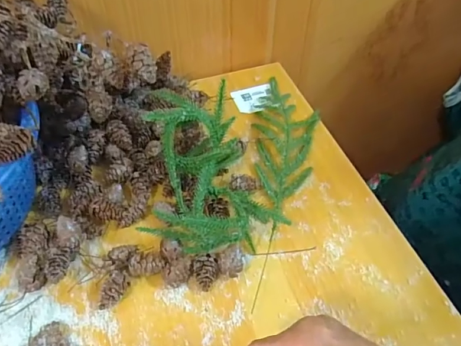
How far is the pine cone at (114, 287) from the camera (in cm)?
37.3
